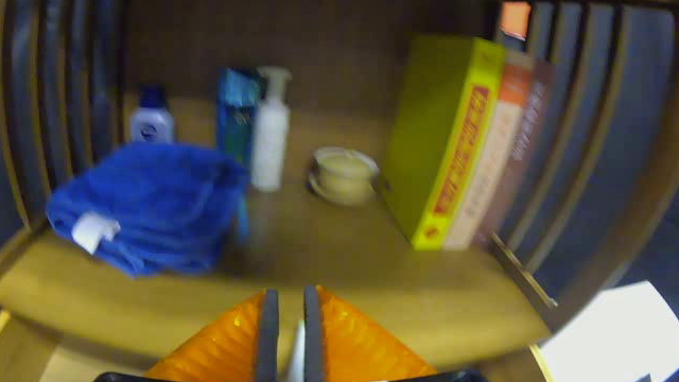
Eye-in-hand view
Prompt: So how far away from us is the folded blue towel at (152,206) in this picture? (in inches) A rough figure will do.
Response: Roughly 12 in.

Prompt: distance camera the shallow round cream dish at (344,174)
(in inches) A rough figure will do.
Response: Around 18 in.

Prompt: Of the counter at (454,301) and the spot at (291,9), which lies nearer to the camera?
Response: The closer one is the counter at (454,301).

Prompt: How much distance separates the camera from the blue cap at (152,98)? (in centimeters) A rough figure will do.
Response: 42 cm.

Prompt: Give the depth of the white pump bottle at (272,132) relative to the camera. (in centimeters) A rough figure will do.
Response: Approximately 46 cm.

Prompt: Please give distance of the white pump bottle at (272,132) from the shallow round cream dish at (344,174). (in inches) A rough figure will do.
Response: I'd say 5 in.

